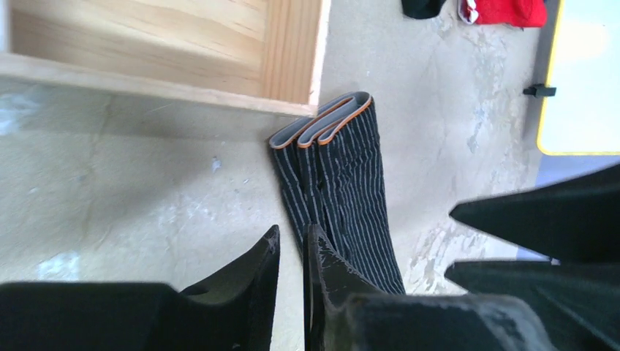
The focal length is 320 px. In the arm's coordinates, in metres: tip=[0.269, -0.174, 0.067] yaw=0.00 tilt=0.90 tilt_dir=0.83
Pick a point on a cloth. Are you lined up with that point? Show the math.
Cloth: pixel (522, 14)
Spot straight below the gripper: (236, 202)
Error right in the image ≈ 0.365 m
Error up in the image ≈ 0.171 m
Image right, in the arm's axes = (cos(yaw), sin(yaw)) = (cos(0.00), sin(0.00)) = (1.000, 0.000)
Image up, in the arm's axes = (-sin(yaw), cos(yaw)) = (0.000, 1.000)
Move = error right · image right + error up · image up = 0.365 · (1.000, 0.000) + 0.171 · (0.000, 1.000) = (0.365, 0.171) m
Target = tip + move = (0.269, -0.174) + (0.365, 0.171) = (0.634, -0.003) m
Length of the move = √(0.365² + 0.171²) = 0.403 m
Lined up (within 0.02 m)? 0.403 ≥ 0.02, so no
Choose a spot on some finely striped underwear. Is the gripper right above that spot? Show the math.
Finely striped underwear: pixel (326, 151)
Spot straight below the gripper: (236, 202)
Error right in the image ≈ 0.049 m
Error up in the image ≈ 0.030 m
Image right, in the arm's axes = (cos(yaw), sin(yaw)) = (cos(0.00), sin(0.00)) = (1.000, 0.000)
Image up, in the arm's axes = (-sin(yaw), cos(yaw)) = (0.000, 1.000)
Move = error right · image right + error up · image up = 0.049 · (1.000, 0.000) + 0.030 · (0.000, 1.000) = (0.049, 0.030) m
Target = tip + move = (0.269, -0.174) + (0.049, 0.030) = (0.318, -0.144) m
Length of the move = √(0.049² + 0.030²) = 0.057 m
Lined up (within 0.02 m)? 0.057 ≥ 0.02, so no
